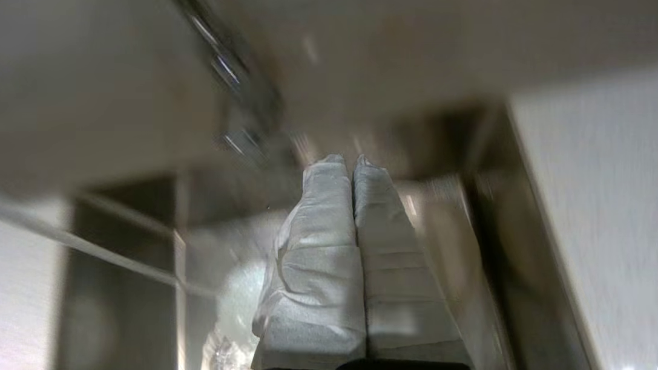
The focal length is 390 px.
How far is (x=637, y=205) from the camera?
34.5cm

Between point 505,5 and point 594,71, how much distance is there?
0.359ft

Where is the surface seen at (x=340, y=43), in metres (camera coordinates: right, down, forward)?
(0.012, -0.159, 0.444)

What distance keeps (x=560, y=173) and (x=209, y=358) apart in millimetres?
530

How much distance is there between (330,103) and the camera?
44.4cm

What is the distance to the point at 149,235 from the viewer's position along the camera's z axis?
58.4 centimetres

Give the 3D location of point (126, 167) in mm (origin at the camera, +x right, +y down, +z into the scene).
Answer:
(-247, -21, 463)

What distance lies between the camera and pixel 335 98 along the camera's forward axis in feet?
1.453

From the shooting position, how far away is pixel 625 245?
0.338 m

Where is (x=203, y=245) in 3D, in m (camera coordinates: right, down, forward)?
(-0.211, 0.102, 0.639)

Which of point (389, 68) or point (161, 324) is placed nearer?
point (389, 68)

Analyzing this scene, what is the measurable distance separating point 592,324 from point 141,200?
20.55 inches

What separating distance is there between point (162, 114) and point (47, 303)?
0.261 meters

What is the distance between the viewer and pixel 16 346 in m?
0.418

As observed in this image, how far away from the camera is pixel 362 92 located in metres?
0.434

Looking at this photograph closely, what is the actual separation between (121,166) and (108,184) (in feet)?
0.099

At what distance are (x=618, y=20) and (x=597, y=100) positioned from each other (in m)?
0.086

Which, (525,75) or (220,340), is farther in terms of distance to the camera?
(220,340)

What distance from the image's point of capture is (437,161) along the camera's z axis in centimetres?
55.1

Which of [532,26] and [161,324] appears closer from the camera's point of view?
[532,26]

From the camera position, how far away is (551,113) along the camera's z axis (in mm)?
379
